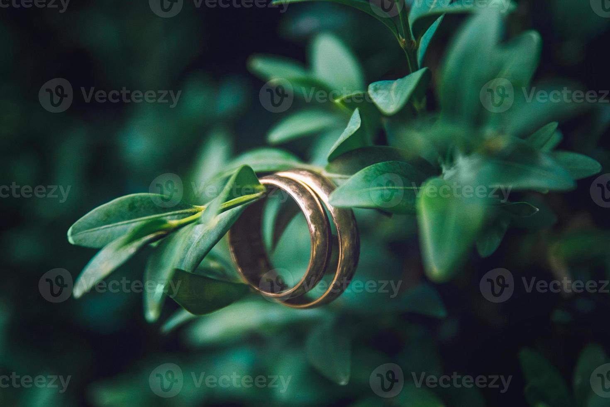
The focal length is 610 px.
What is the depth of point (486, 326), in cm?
13.1
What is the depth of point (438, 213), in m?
0.076
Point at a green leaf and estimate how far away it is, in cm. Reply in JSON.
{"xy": [123, 219], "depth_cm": 9.2}
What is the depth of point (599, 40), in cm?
13.2
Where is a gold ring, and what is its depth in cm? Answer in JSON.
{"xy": [342, 239], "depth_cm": 9.5}
